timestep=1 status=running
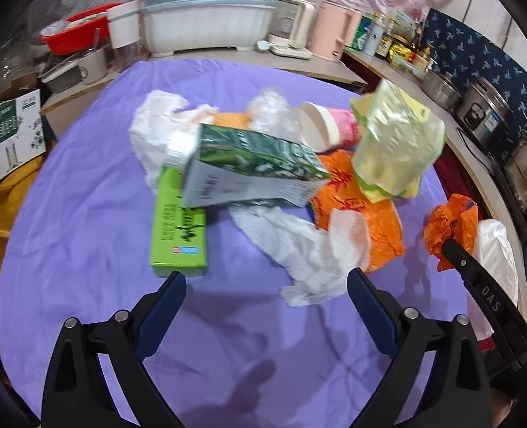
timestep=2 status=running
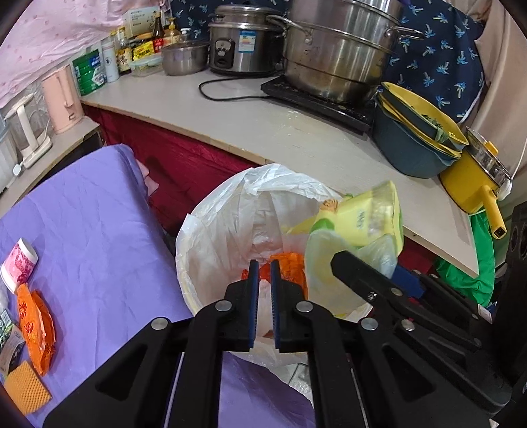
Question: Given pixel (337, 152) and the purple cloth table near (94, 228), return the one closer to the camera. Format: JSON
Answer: {"answer": "purple cloth table near (94, 228)"}

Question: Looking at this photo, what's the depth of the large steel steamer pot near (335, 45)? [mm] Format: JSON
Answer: {"answer_mm": 298}

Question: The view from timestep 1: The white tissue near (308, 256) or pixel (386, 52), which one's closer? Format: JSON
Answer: {"answer": "white tissue near (308, 256)"}

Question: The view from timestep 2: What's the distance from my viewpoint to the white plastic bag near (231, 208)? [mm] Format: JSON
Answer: {"answer_mm": 303}

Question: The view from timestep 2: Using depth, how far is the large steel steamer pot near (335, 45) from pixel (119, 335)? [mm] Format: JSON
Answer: {"answer_mm": 595}

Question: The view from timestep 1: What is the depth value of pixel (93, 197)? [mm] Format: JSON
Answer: {"answer_mm": 166}

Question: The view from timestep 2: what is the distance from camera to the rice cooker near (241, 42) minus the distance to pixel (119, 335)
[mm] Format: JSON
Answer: {"answer_mm": 284}

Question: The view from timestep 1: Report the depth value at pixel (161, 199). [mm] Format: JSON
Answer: {"answer_mm": 149}

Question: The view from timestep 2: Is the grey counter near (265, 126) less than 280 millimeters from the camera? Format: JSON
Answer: {"answer": false}

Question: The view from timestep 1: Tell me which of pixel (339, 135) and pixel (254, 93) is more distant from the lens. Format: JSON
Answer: {"answer": "pixel (254, 93)"}

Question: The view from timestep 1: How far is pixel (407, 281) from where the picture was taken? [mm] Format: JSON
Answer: {"answer_mm": 187}

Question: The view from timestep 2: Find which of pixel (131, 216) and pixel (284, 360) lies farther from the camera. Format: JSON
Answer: {"answer": "pixel (131, 216)"}

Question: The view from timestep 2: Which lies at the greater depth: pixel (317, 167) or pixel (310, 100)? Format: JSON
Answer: {"answer": "pixel (310, 100)"}

